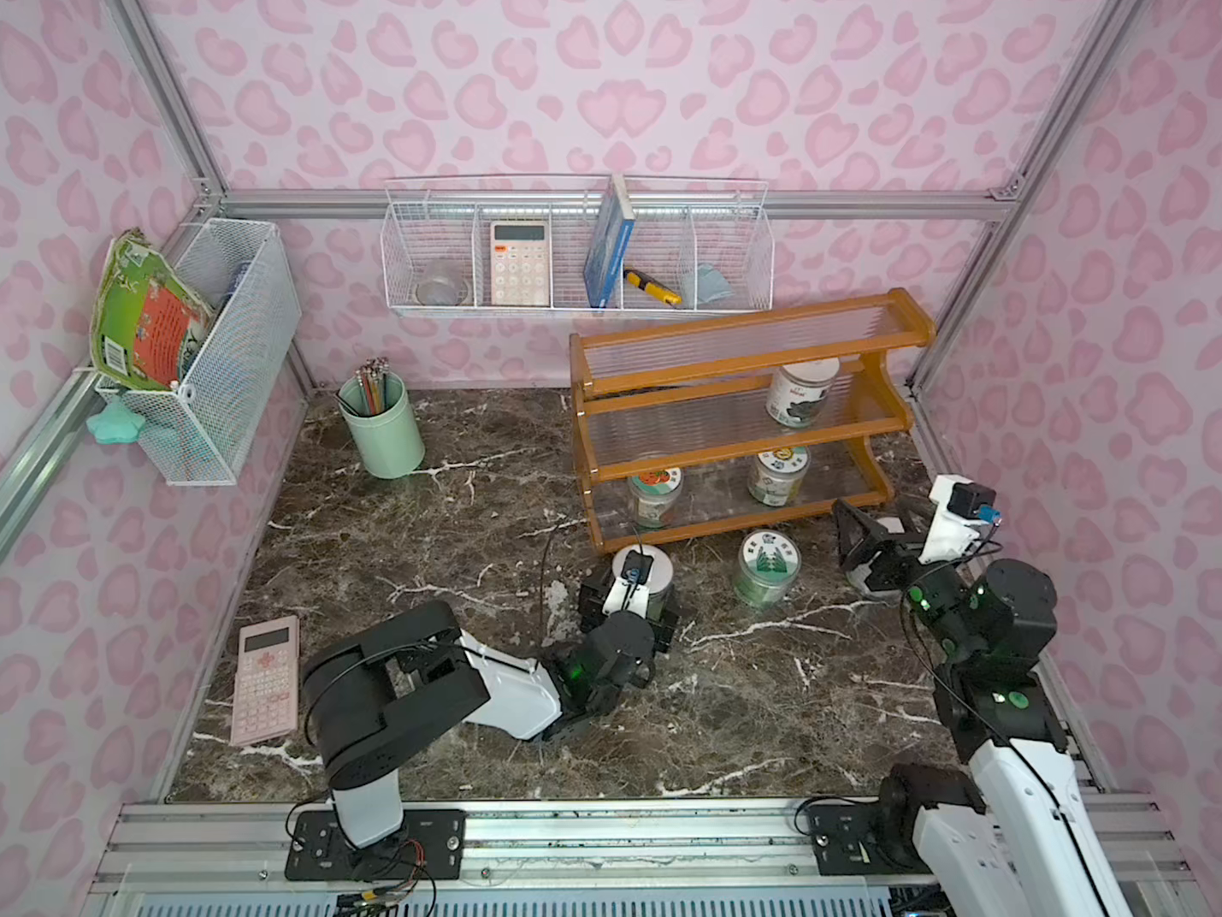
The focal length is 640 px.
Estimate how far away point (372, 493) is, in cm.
108.1
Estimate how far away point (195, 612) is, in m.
0.94
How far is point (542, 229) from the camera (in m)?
0.95
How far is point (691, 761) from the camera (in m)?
0.81
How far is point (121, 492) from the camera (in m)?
0.79
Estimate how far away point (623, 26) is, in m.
0.82
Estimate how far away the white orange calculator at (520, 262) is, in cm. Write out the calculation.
Edge pixels: (520, 219), (520, 304)
Real size ~ 12.5 cm
Size in the image = 304 - 219 = 85 px
Depth = focal length * real size / size in the image = 640 * 12.5 / 85 = 94.1 cm
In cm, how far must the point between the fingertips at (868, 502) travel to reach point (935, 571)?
11.9
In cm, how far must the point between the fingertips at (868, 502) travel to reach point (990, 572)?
19.0
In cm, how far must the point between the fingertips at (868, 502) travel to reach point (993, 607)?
20.8
